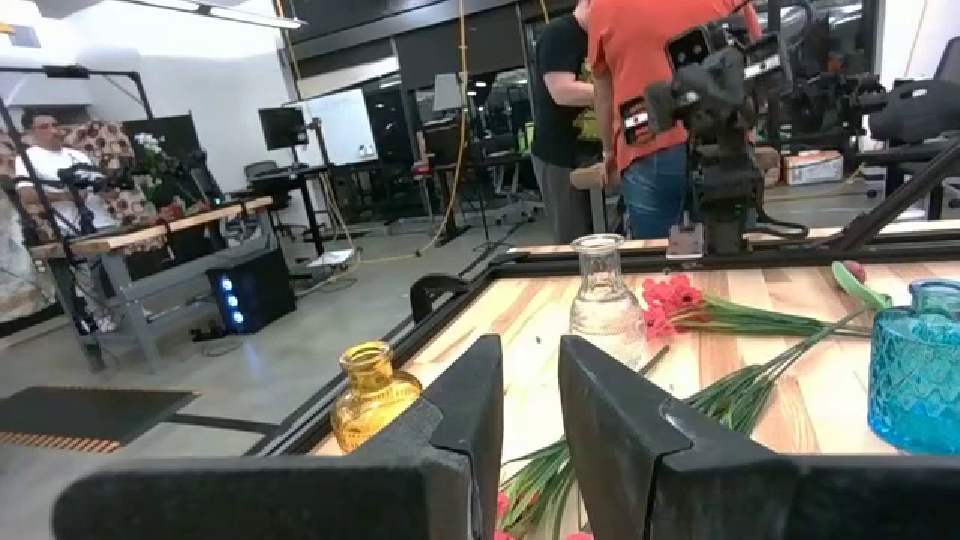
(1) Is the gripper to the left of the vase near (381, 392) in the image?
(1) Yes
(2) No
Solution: (2) No
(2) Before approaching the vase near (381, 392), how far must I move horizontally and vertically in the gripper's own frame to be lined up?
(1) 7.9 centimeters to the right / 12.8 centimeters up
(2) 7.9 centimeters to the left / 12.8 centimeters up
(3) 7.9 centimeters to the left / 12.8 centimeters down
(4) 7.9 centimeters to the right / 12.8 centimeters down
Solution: (3) 7.9 centimeters to the left / 12.8 centimeters down
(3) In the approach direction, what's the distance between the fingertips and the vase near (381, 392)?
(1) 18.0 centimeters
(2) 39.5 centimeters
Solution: (1) 18.0 centimeters
